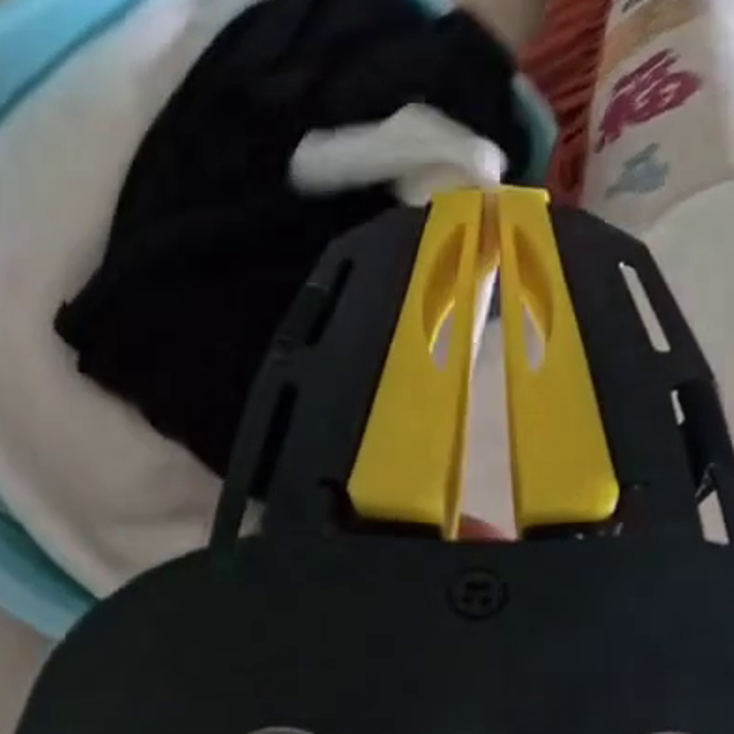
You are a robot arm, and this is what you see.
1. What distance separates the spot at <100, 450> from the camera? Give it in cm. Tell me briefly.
It's roughly 29.2 centimeters from the lens.
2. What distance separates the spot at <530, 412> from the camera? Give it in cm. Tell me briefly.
It's roughly 7.6 centimeters from the lens.
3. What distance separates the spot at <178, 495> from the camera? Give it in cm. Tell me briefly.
It's roughly 31.4 centimeters from the lens.
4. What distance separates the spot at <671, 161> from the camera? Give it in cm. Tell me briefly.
It's roughly 33.4 centimeters from the lens.
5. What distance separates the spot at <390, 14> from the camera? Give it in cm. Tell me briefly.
It's roughly 37.1 centimeters from the lens.
